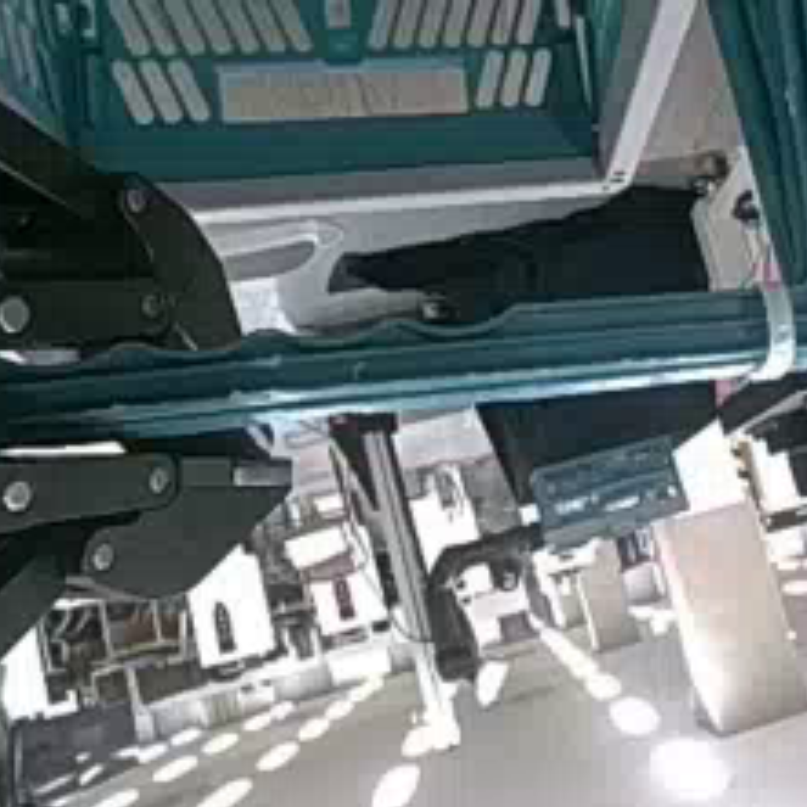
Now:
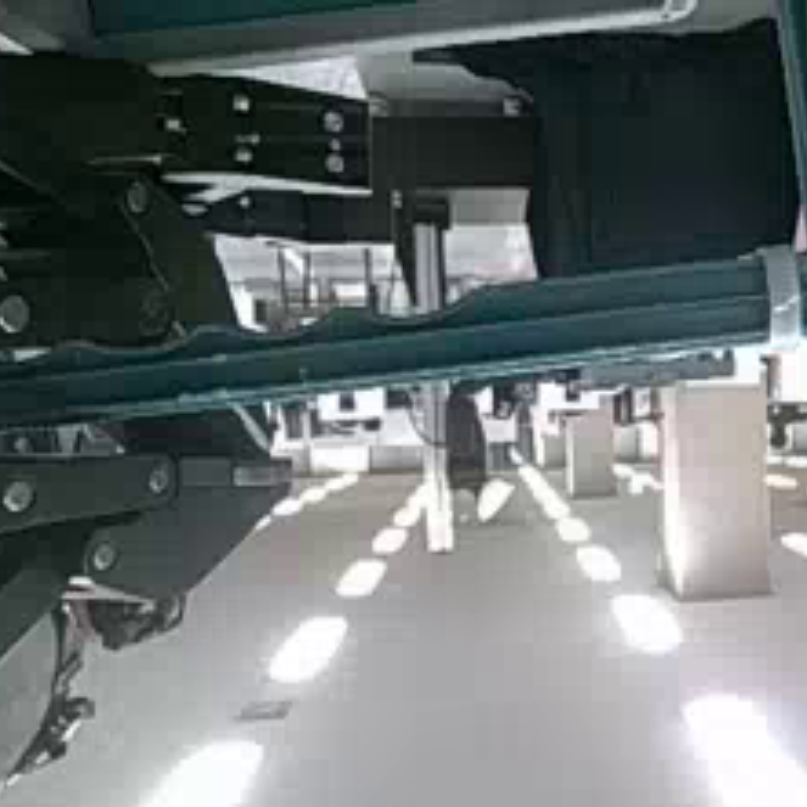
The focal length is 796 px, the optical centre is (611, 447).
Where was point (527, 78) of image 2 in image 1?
[438, 284]
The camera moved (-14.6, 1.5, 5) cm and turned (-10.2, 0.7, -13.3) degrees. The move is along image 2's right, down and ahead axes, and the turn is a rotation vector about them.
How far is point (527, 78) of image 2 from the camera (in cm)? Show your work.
In image 1: (438, 284)
Lens distortion: small
Without the rotation = (438, 284) rotated by (10.2, -0.7, 13.3) degrees = (479, 90)
Shift in x = 479 - 527 = -48 px
Pixels from centre = 479 - 611 = -132 px
Depth = (focal length × move right - pixels from centre × move ahead) / shift = (796 × (-14.6) - (-132) × 5) / (-48) = (-11621.6 - (-660)) / (-48) = -10961.6 / (-48) = 228.4 cm
